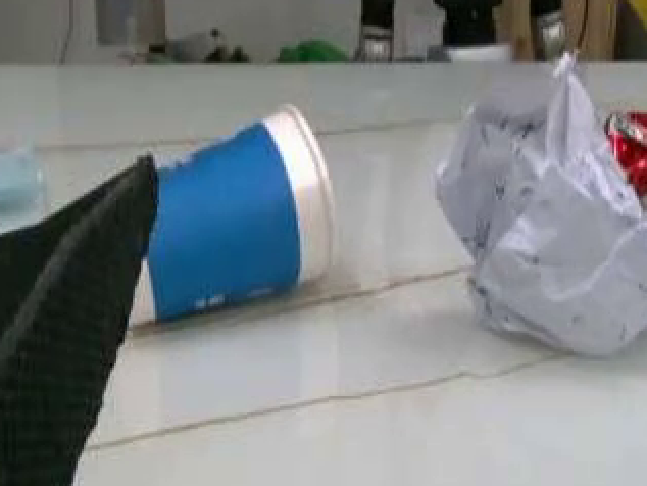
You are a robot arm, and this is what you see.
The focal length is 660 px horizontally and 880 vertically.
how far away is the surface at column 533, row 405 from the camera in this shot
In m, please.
0.318 meters.
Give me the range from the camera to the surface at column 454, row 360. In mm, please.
351 millimeters.
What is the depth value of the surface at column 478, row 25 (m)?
1.034 meters.
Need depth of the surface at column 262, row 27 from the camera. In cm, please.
251.2 centimeters.
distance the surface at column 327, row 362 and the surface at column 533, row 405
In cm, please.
10.6 centimeters.
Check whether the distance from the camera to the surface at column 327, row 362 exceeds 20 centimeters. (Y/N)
Y.
